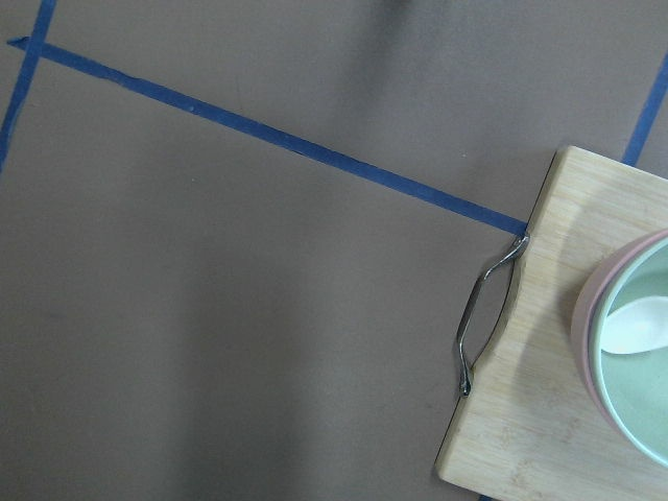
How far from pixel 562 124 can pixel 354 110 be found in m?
0.139

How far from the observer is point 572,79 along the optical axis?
12.57 inches

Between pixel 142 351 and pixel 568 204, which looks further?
pixel 142 351

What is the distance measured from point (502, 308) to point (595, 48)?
183 mm

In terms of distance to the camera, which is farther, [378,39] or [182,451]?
[182,451]

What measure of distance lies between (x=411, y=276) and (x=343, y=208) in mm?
66

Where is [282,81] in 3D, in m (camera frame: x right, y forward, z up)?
(-0.035, 0.322, 0.111)

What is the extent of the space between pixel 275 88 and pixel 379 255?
132 mm

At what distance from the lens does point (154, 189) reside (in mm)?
328

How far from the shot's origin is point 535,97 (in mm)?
320

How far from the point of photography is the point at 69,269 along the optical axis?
1.093 feet

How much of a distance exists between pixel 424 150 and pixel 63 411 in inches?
12.26

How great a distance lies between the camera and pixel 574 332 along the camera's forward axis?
28.7cm

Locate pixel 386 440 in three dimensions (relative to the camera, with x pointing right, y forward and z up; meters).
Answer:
(0.036, 0.339, -0.135)

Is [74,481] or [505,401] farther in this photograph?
[74,481]

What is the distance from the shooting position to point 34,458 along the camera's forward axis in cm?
34.4

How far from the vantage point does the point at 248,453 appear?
342mm

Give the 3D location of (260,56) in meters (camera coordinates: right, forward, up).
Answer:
(-0.050, 0.321, 0.128)

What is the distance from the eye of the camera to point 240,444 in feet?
1.119

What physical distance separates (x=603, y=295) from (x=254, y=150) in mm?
228

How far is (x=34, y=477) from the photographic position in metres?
0.345
